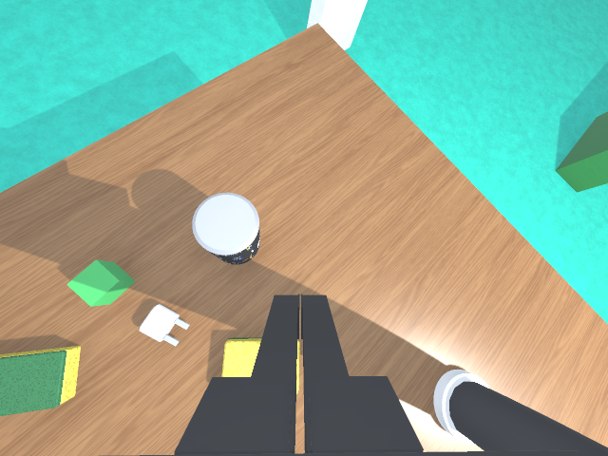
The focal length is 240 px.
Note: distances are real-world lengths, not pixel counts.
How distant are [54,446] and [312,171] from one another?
0.47m

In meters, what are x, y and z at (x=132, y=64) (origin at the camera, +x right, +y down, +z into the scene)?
(-0.842, -0.805, 1.170)

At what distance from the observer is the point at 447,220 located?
430 millimetres

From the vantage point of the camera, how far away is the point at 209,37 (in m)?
1.28

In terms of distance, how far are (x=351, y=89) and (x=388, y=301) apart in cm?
39.6

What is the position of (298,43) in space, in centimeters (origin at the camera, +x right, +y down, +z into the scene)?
(-1.0, -36.1, 46.6)

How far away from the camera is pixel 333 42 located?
482mm

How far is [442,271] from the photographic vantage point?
1.328 ft

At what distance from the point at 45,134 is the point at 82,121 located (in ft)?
0.49

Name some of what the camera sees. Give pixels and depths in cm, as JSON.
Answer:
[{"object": "cube", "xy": [101, 283], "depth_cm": 28.1}, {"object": "can", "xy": [227, 227], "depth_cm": 23.9}, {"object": "sponge", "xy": [37, 379], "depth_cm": 25.8}, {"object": "plug", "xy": [161, 324], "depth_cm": 29.7}]

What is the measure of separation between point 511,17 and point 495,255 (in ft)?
8.06

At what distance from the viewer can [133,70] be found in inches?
45.77

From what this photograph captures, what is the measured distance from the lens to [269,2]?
141.5 cm

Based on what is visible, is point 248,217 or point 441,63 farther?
point 441,63

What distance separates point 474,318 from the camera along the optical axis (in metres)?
0.40

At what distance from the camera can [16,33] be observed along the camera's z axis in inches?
43.47

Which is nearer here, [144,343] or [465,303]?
[144,343]
